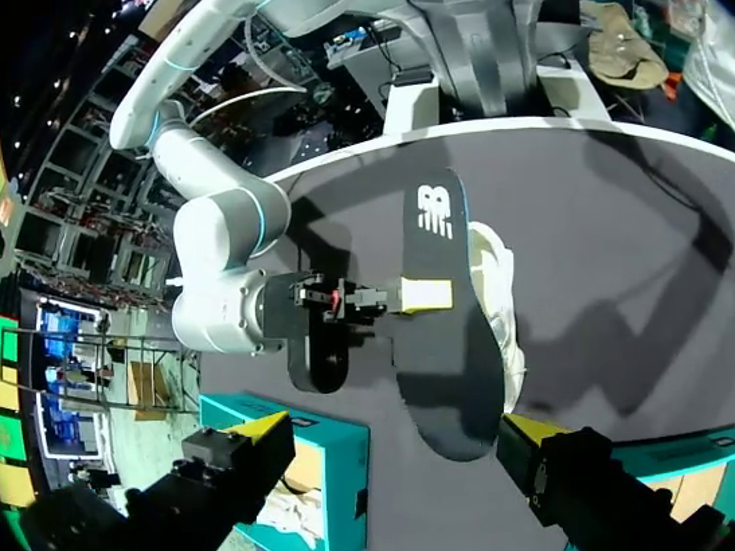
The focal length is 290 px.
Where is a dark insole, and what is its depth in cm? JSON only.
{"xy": [449, 367], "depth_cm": 22.1}
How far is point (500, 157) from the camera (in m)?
0.484
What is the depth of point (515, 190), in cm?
46.4
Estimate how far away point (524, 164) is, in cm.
46.4
